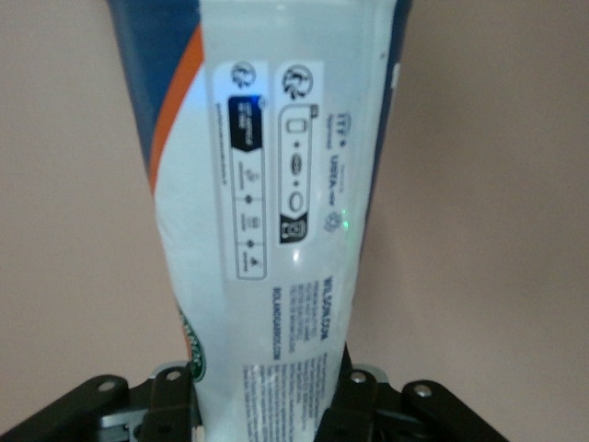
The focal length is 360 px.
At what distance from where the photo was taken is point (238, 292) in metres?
0.087

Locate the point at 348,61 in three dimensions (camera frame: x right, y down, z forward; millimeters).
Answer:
(10, -32, 70)

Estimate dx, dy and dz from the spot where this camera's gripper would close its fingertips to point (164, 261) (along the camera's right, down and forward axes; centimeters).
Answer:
(-10.8, -3.0, 15.3)

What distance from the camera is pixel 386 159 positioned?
1.068ft

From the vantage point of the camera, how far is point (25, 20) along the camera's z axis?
1.009ft

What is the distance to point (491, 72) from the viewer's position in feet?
1.053

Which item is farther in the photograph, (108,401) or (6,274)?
(6,274)

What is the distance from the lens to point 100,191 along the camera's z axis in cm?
31.1

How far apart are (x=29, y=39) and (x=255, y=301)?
361 millimetres

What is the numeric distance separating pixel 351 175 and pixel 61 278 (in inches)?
12.79

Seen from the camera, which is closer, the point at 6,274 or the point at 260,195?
the point at 260,195

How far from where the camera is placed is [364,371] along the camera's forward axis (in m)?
0.121

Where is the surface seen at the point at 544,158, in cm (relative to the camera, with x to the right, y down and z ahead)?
(23.0, -6.2, 32.9)

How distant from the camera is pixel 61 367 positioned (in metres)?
0.316

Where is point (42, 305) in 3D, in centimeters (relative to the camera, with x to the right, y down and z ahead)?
(-22.5, 7.1, 31.3)

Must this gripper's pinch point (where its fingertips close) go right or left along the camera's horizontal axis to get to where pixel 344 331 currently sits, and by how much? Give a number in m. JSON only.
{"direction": "right", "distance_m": 0.025}

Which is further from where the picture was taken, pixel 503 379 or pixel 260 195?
pixel 503 379

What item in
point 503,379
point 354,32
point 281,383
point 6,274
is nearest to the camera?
point 354,32

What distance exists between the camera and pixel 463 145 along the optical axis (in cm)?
32.8

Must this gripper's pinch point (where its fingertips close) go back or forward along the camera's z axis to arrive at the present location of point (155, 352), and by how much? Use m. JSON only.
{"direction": "forward", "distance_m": 0.154}

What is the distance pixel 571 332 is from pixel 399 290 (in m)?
0.169

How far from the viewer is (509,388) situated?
1.086ft

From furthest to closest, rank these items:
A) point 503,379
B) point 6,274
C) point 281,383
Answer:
point 503,379
point 6,274
point 281,383

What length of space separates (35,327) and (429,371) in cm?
35.8

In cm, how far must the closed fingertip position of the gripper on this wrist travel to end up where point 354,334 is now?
17.7

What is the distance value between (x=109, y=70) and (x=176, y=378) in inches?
11.65
